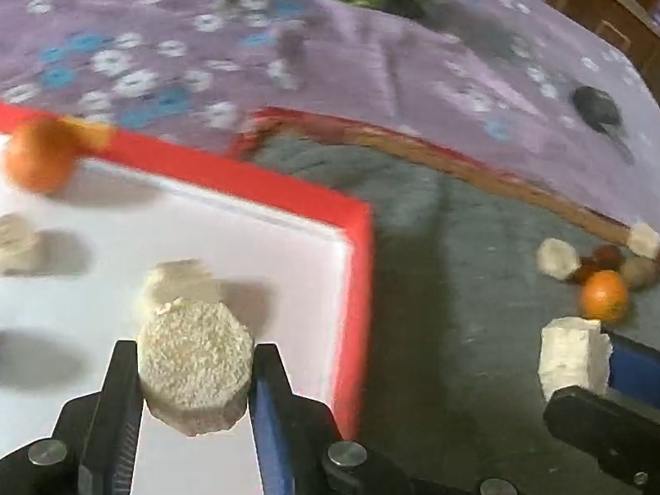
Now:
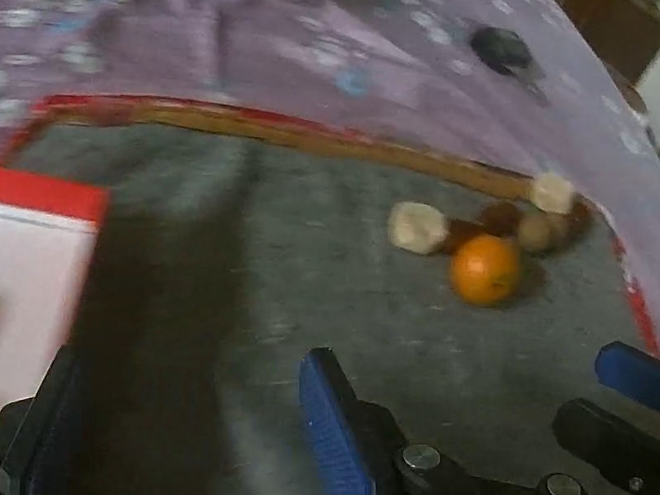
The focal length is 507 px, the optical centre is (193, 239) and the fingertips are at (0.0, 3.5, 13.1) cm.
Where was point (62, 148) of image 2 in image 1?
[296, 159]
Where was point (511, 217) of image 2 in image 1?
[616, 257]
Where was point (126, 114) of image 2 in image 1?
[340, 134]
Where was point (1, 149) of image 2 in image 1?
[230, 150]
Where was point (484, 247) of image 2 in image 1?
[606, 279]
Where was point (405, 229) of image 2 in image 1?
[550, 260]
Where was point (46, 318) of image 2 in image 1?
[326, 314]
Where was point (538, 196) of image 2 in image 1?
[633, 242]
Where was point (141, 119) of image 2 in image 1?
[353, 141]
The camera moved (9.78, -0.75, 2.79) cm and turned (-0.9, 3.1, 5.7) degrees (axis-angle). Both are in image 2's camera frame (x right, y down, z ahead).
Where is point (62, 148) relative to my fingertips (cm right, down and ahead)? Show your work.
Match in image 1: (296, 159)
Lens distortion: small
With the camera's turn undone = (296, 159) rotated by (0.9, -3.1, -5.7) degrees = (259, 143)
Disparity in x = 259 − 62 = 197 px
Pixels from centre = 259 − 193 = 66 px
Depth = (focal length × move right − pixels from centre × move ahead) / disparity = (507 × 9.78 − 66 × 2.79) / 197 = (4958.46 − 184.14) / 197 = 4774.32 / 197 = 24.2 cm
Right of the camera ≈ -6.5 cm
Down from the camera ≈ -4.5 cm
From the fingertips = (right, down, depth) − fingertips = (-6.5, -4.5, 24.2) − (0.0, 3.5, 13.1) = (-6.5, -8.0, 11.1) cm
Between the fingers? no
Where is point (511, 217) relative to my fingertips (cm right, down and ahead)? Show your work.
Match in image 1: (616, 257)
Lens distortion: too large to triangulate
Depth by eye ≈ 24.4 cm
Right of the camera ≈ 17.9 cm
Down from the camera ≈ -1.3 cm
From the fingertips = (right, down, depth) − fingertips = (17.9, -1.3, 24.4) − (0.0, 3.5, 13.1) = (17.9, -4.8, 11.3) cm
Between the fingers? no
